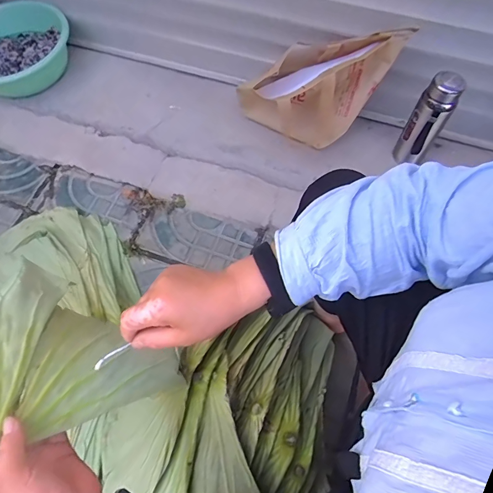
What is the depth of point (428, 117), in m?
0.771
